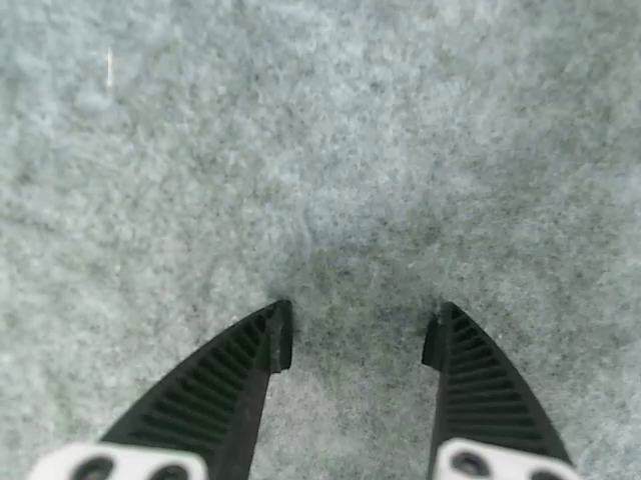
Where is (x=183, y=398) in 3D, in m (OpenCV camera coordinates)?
(-0.028, 0.030, 0.085)

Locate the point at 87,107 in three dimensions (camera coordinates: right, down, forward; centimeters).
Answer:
(-5.5, -3.0, 10.3)

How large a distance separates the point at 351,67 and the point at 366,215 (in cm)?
3.6

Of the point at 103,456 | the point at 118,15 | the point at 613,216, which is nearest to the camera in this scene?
the point at 103,456

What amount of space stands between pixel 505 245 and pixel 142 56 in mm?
100

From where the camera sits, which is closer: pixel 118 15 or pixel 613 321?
pixel 118 15

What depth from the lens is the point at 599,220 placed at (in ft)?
0.395

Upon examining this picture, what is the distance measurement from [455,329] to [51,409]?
108 mm

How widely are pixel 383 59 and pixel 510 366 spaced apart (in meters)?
0.075

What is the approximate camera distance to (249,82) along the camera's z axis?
0.105 meters

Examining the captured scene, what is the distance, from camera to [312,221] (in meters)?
0.114

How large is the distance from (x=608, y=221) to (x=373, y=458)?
93mm

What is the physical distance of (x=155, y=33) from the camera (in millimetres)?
100

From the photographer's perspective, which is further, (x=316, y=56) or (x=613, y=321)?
(x=613, y=321)

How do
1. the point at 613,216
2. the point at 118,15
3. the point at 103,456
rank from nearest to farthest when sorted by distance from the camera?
1. the point at 103,456
2. the point at 118,15
3. the point at 613,216

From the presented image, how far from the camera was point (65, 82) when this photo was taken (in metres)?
0.101

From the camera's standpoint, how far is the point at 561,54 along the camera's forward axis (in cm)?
10.9

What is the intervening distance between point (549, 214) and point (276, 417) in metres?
0.092

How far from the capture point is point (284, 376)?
4.89 inches

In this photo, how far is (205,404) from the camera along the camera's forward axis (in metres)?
0.085

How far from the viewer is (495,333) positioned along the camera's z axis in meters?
0.126

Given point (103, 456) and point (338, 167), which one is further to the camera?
point (338, 167)

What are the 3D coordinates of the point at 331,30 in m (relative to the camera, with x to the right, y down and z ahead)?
(0.000, -0.048, 0.104)
